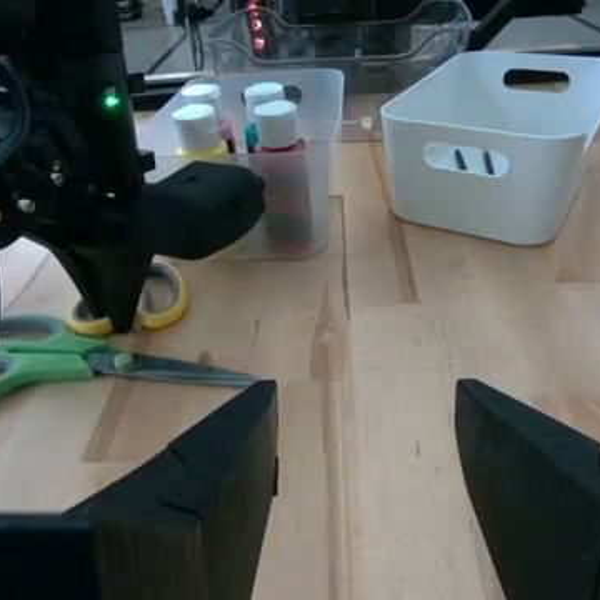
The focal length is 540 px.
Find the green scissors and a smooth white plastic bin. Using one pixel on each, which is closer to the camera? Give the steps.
Green scissors: at (42, 355), depth ≈ 30.7 cm
Smooth white plastic bin: at (442, 200), depth ≈ 38.2 cm
Compare the depths: 30.7 < 38.2
Answer: green scissors
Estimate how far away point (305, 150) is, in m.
0.340
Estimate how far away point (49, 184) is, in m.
0.255
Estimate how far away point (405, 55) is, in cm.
65.0
